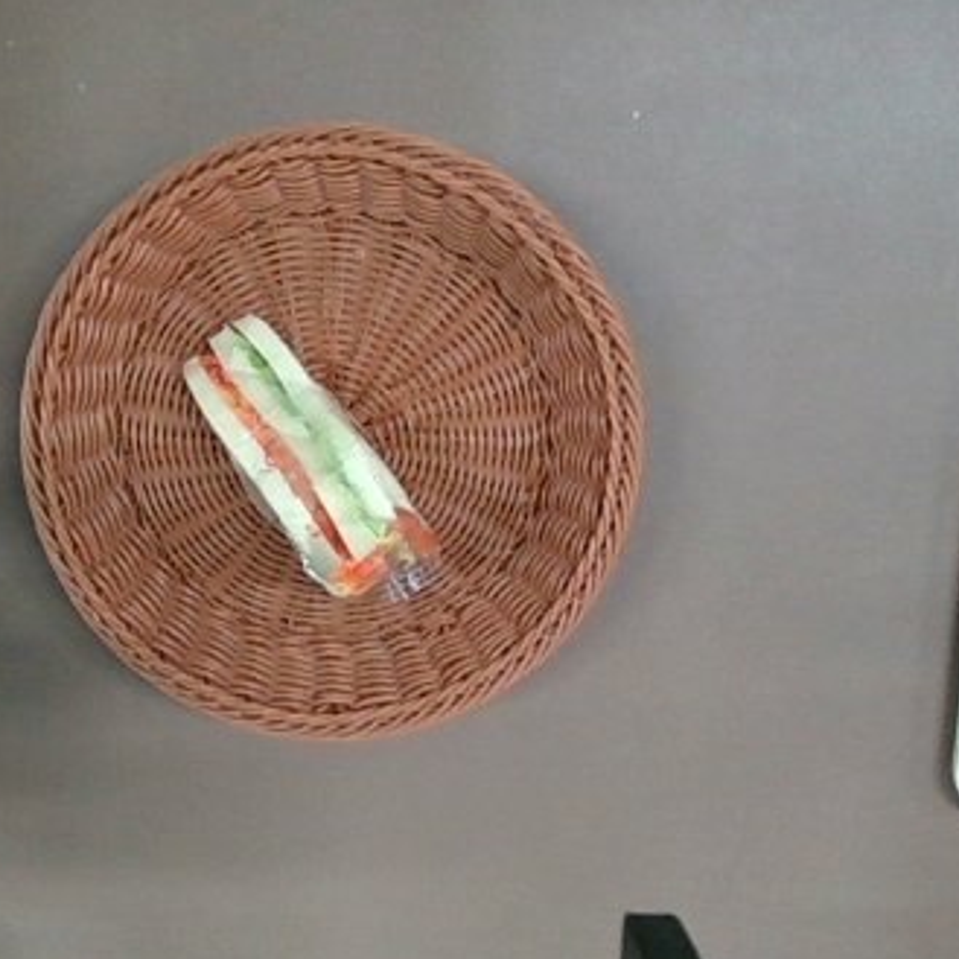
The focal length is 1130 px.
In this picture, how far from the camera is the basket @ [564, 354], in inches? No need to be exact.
21 in

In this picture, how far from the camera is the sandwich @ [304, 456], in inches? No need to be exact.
19 in

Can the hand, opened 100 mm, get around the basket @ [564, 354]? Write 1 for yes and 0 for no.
0

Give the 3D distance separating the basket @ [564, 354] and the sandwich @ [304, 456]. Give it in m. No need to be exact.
0.14 m

